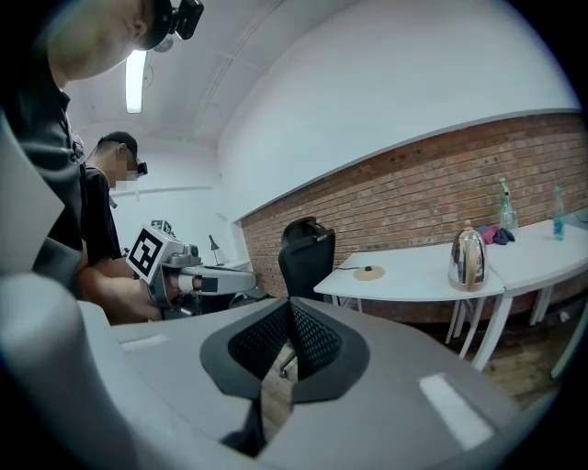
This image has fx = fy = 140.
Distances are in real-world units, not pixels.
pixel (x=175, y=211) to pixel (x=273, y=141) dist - 182 centimetres.
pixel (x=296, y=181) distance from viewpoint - 124 centimetres.
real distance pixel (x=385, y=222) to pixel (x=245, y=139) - 196 centimetres.
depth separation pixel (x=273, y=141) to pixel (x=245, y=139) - 34 centimetres.
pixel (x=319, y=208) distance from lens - 129 centimetres.
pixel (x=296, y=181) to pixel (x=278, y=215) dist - 57 centimetres.
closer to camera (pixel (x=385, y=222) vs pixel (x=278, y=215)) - Pixel (x=385, y=222).
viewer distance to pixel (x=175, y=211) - 181 centimetres.
